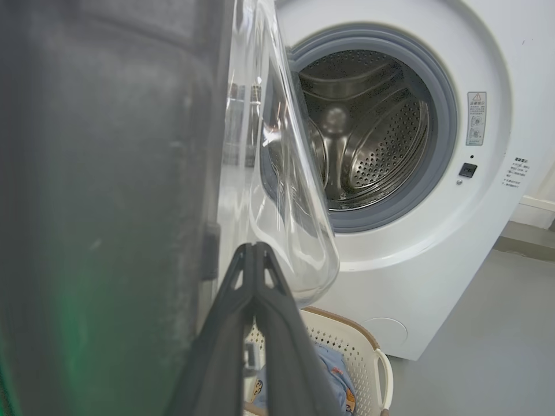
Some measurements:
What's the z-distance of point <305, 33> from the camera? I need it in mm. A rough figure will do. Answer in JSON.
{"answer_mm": 406}
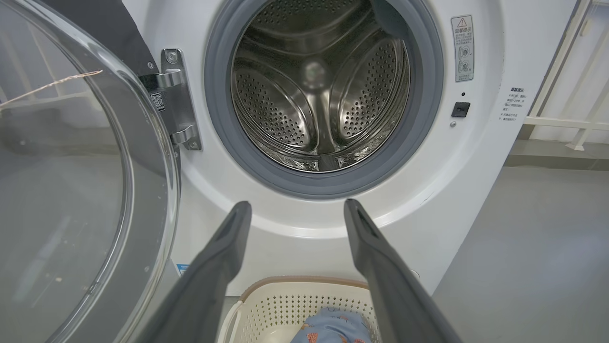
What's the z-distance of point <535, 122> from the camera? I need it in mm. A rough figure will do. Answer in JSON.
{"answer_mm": 1216}
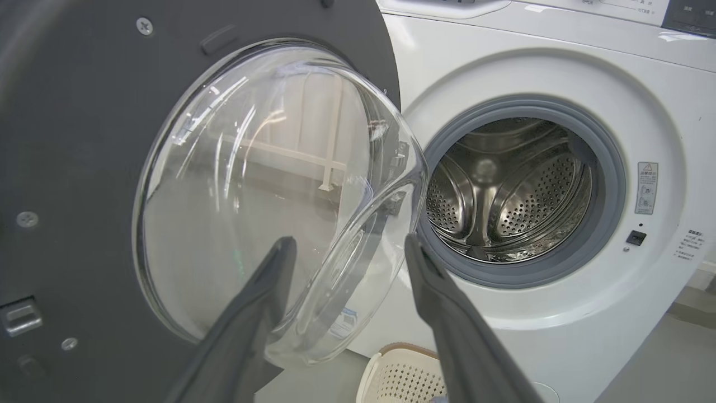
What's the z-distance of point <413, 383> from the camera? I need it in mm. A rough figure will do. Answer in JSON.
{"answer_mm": 560}
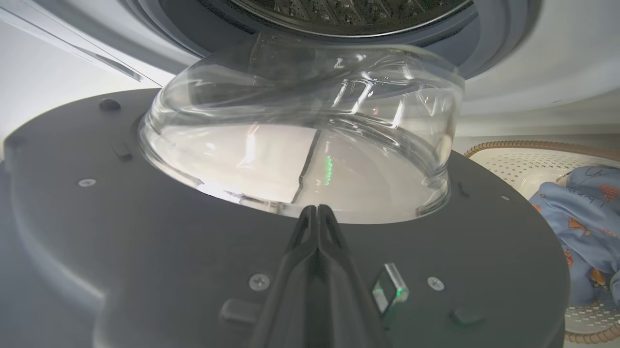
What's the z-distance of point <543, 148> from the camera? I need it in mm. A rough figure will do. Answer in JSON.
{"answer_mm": 360}
